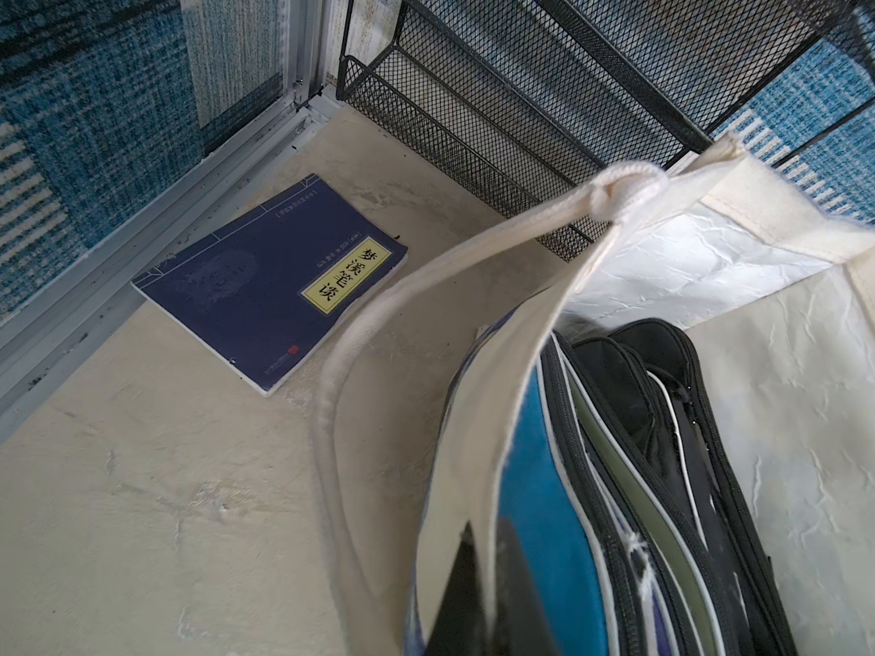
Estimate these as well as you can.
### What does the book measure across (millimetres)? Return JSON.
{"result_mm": 189}

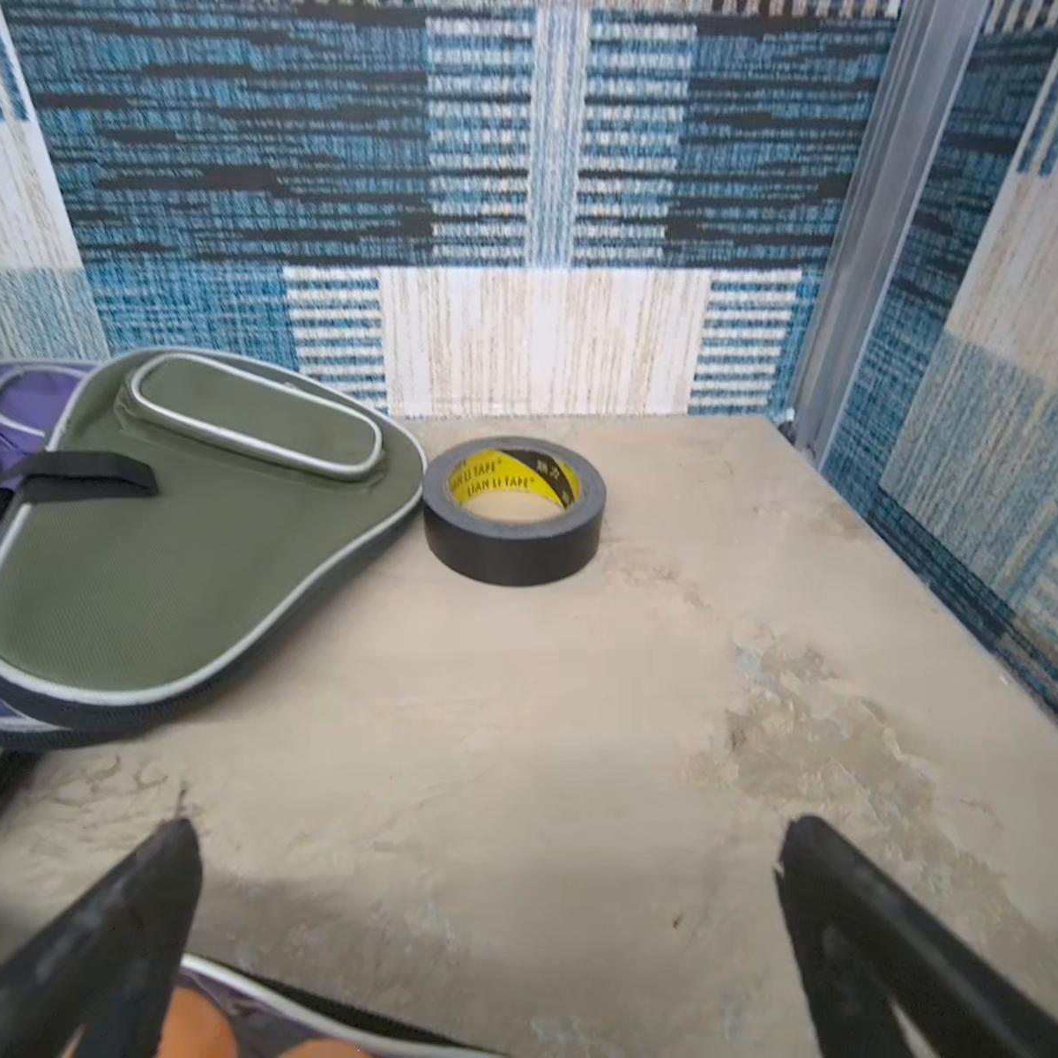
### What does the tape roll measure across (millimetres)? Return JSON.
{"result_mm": 97}

